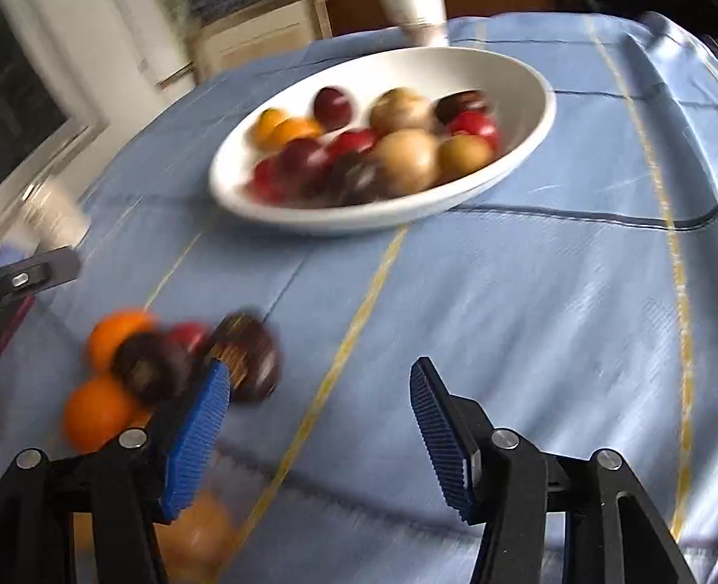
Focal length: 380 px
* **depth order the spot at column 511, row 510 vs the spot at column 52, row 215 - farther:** the spot at column 52, row 215
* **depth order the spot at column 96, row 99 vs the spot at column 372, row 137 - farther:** the spot at column 96, row 99
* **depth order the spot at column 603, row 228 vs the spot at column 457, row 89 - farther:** the spot at column 457, row 89
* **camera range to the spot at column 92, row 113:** 107.7 centimetres
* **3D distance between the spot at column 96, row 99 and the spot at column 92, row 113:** 6.2 centimetres
